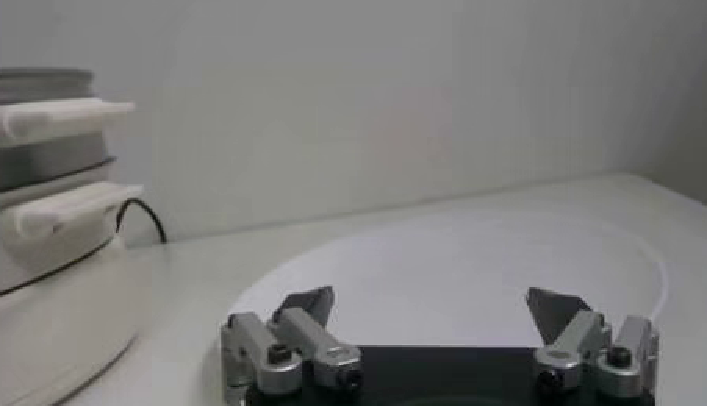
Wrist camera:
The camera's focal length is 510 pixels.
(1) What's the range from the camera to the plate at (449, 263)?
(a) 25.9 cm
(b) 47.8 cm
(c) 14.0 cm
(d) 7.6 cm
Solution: b
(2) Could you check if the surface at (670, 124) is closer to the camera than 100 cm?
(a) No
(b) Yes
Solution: b
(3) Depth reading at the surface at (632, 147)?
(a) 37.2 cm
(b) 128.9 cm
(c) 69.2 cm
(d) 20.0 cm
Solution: c
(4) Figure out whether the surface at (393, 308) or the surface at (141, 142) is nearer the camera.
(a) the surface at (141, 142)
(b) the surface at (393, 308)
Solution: b
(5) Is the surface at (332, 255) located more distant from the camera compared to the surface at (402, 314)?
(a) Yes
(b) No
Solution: a
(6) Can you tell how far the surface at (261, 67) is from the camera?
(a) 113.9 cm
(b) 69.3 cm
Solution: b
